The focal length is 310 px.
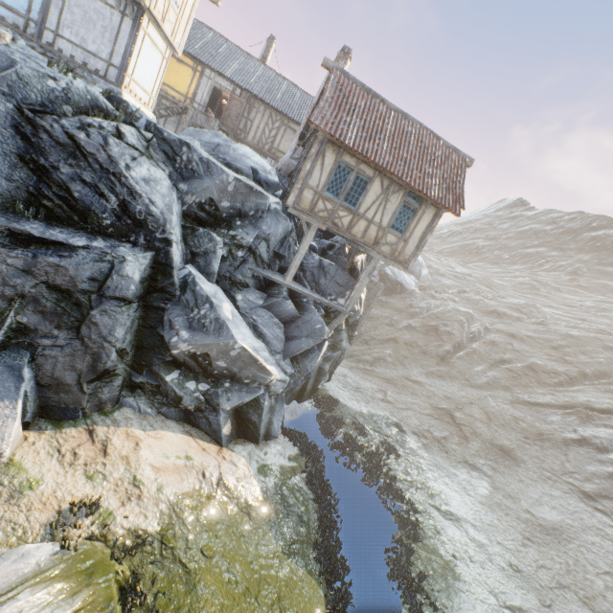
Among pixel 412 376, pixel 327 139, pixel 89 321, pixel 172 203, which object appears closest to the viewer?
pixel 89 321

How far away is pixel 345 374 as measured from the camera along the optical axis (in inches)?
1008

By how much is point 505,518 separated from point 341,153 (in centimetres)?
1912

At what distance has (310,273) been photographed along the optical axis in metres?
15.5

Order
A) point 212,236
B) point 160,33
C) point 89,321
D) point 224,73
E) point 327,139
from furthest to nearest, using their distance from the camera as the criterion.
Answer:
point 224,73 > point 160,33 > point 327,139 > point 212,236 > point 89,321

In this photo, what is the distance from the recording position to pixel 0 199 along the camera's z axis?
6.89 m

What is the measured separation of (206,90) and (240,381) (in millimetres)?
20315

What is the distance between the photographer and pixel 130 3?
11.2 metres

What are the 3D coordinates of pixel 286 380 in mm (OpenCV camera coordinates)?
(-858, 3245, 13398)

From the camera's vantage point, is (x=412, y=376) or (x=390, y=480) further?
(x=412, y=376)

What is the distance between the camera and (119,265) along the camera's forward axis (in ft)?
25.5

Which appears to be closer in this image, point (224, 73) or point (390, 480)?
point (390, 480)

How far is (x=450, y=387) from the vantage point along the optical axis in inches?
1051

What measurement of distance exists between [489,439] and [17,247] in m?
26.2

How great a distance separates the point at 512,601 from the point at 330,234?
1887 cm

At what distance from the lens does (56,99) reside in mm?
7531

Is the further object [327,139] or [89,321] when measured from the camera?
[327,139]

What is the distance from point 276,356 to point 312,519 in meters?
6.14

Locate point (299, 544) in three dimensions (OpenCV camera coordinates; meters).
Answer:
(-0.23, 7.54, 9.71)

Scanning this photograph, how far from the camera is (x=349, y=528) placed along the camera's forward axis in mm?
11789

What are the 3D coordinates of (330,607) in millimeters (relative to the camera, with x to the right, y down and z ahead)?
(663, 8177, 8320)

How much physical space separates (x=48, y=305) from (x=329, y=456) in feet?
43.8

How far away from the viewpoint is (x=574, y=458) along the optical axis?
20156 mm
